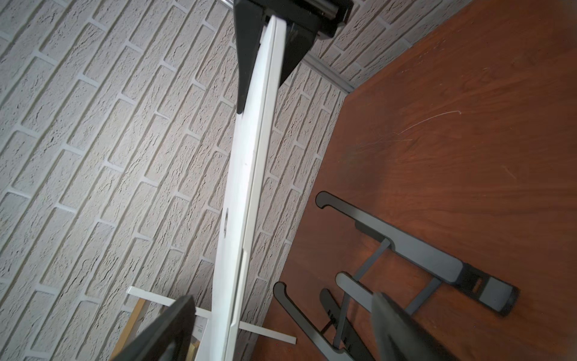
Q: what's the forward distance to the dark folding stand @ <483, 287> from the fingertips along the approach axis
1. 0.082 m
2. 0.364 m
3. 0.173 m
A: 1
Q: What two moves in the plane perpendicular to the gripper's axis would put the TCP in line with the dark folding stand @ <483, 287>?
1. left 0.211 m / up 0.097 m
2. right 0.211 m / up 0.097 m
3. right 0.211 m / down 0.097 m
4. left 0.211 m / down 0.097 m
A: 3
